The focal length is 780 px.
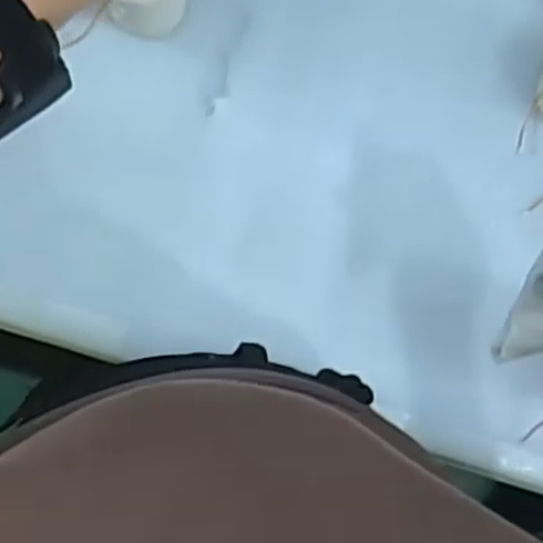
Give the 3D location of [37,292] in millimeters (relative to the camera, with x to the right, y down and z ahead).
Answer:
(-140, 12, 478)

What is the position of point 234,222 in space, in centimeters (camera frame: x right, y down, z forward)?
(-2.3, -3.1, 49.1)

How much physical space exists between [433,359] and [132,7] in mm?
277

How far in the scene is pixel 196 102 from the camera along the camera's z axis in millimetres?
494

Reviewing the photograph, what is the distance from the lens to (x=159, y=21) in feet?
1.592

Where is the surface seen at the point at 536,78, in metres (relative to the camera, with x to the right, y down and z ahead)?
(0.175, -0.128, 0.507)

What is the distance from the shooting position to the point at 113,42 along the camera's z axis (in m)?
0.483

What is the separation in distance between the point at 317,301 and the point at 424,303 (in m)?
0.069

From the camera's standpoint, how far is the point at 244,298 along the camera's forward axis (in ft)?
1.591

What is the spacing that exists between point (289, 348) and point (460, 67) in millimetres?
216

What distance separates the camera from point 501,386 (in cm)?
48.1

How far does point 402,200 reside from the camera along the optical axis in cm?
50.1

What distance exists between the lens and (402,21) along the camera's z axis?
0.506m

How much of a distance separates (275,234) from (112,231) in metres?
0.100

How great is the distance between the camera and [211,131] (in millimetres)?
494

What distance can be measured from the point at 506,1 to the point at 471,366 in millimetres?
244

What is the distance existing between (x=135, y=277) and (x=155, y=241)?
0.025m

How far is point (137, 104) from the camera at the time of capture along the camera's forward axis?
0.487 m
